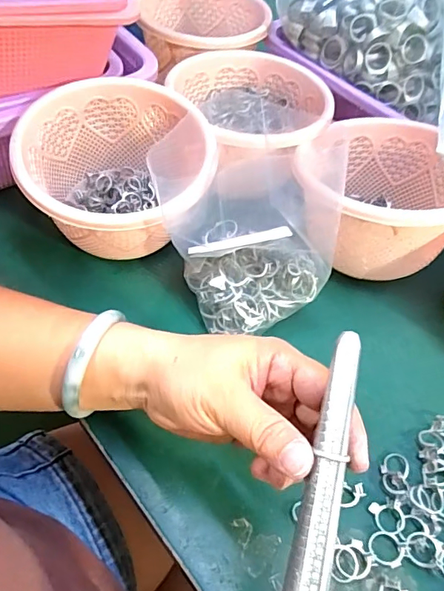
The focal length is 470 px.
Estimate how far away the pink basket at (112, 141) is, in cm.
38.4
